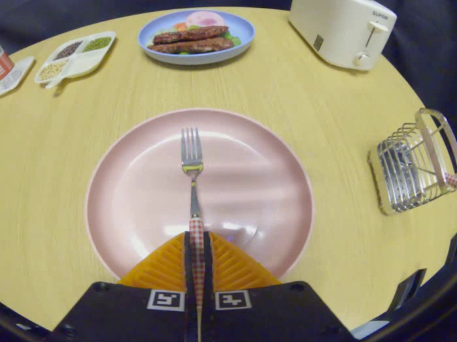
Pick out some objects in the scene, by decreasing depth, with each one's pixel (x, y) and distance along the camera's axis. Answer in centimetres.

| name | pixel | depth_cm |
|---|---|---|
| blue plate | [239, 27] | 34.1 |
| white divided dish | [80, 63] | 29.3 |
| pink plate | [254, 193] | 18.7 |

